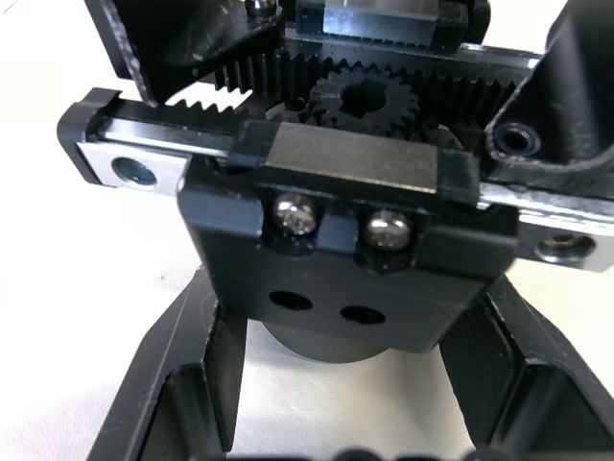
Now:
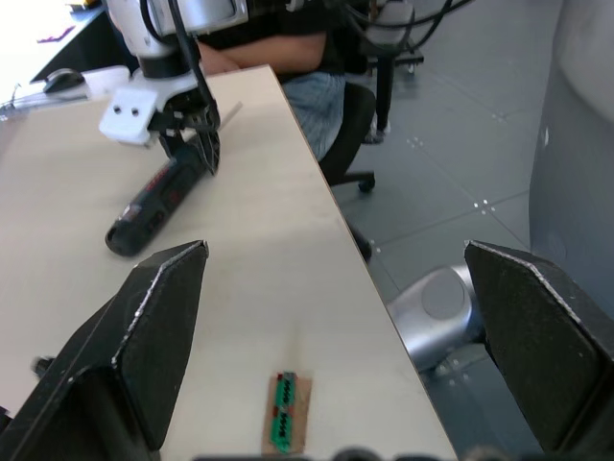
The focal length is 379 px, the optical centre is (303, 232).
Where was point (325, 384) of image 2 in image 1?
out of view
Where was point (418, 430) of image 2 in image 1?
out of view
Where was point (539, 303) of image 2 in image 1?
on the gripper
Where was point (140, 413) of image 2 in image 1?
on the gripper
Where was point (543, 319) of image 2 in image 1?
on the gripper
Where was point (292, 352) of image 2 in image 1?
out of view
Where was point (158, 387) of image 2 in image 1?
on the gripper
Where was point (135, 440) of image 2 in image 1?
on the gripper
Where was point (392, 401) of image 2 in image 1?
out of view
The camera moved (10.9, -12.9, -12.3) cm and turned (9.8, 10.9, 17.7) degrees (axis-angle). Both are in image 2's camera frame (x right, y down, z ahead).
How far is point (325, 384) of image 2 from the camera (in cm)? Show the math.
Same point in image 1: out of view, so can't triangulate
Estimated depth ~ 26.1 cm
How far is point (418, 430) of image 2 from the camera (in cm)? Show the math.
Same point in image 1: out of view, so can't triangulate
Estimated depth ~ 23.7 cm
